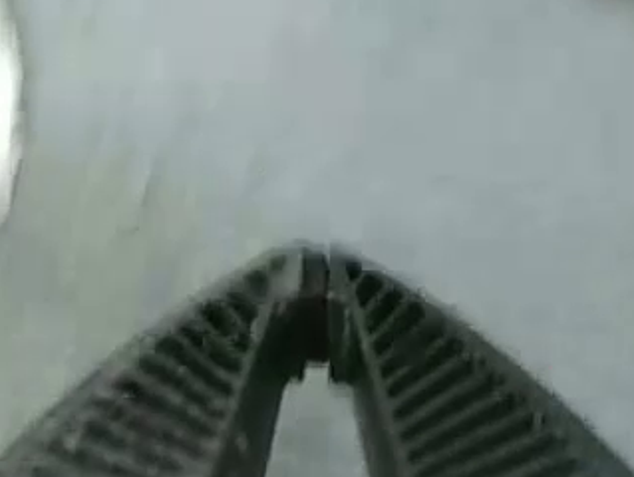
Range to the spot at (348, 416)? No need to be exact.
Around 0.39 metres.

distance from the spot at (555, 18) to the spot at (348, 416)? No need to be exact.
Around 0.24 metres.

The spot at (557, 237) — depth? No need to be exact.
Around 0.42 metres.

